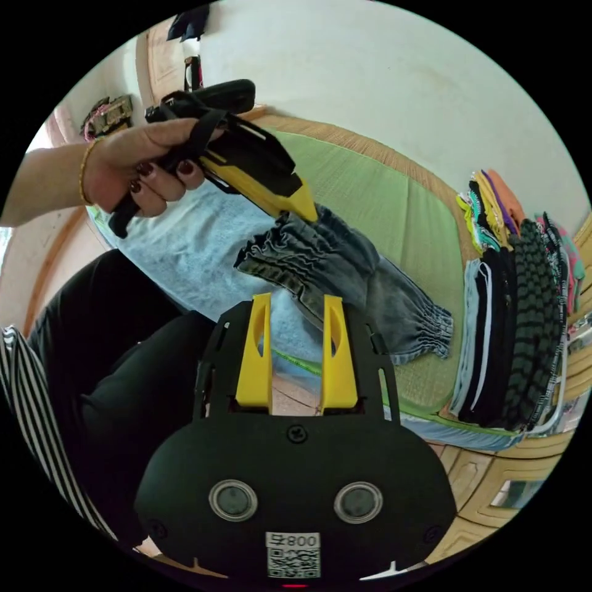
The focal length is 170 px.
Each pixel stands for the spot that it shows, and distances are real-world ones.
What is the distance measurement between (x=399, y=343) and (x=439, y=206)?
714 millimetres

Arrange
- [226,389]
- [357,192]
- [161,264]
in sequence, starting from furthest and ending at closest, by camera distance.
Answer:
[357,192] → [161,264] → [226,389]

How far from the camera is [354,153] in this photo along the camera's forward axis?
603 millimetres

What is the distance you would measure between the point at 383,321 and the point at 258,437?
328 mm

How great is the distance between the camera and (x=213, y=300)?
30.3cm

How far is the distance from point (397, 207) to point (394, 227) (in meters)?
0.121

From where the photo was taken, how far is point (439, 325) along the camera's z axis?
13.02 inches

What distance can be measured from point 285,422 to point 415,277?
0.485 metres

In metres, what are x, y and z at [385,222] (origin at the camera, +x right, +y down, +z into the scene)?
(0.255, -0.234, 0.456)

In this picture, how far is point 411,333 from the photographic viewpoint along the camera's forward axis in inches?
12.44

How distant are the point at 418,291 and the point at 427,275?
116mm

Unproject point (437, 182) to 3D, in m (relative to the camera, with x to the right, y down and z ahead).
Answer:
(0.778, -0.665, 0.657)

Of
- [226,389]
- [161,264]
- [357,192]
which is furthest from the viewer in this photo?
[357,192]

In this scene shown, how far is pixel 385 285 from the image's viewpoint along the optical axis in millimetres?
345

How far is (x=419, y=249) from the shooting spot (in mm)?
443

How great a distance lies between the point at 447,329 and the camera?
32.5 cm

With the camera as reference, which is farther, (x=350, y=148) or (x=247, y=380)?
(x=350, y=148)

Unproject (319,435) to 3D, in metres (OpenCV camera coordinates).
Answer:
(0.006, 0.042, 0.044)

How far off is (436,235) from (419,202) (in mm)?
169

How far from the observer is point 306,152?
0.563 meters

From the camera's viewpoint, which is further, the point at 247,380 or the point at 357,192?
the point at 357,192

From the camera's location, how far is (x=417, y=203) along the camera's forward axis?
1.746ft
